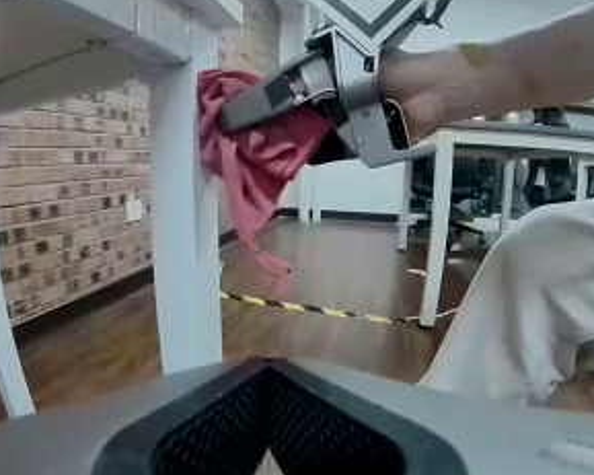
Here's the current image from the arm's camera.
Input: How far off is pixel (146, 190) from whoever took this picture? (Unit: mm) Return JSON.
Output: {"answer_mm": 1362}
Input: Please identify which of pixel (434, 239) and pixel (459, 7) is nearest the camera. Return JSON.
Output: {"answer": "pixel (434, 239)"}
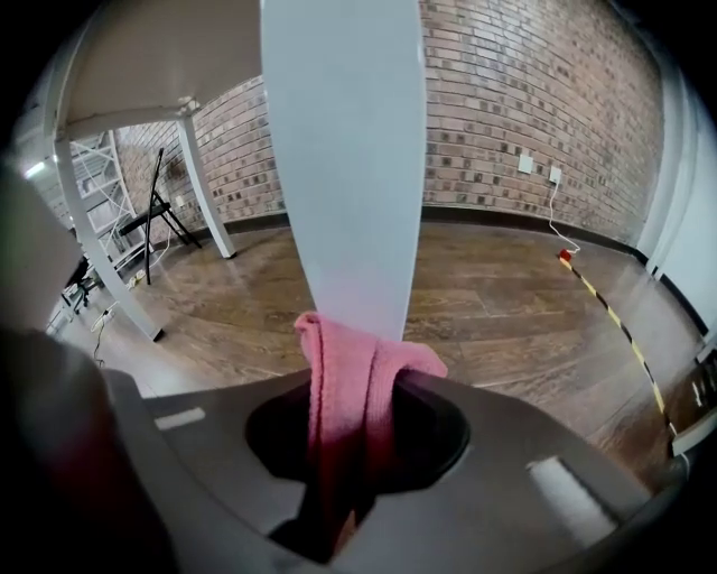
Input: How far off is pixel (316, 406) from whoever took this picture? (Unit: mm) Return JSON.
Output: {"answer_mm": 68}
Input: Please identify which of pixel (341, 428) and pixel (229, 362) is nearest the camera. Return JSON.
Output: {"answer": "pixel (341, 428)"}
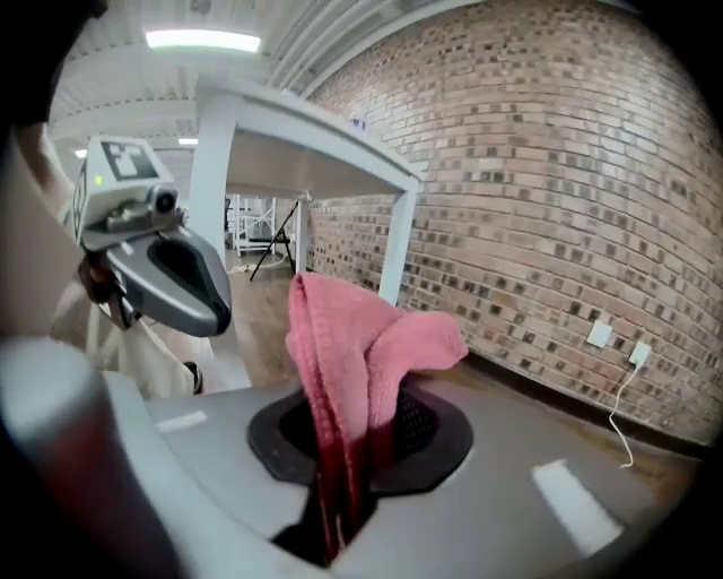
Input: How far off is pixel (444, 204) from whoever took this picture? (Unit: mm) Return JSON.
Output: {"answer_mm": 736}
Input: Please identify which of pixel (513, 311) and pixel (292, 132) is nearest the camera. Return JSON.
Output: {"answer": "pixel (292, 132)"}
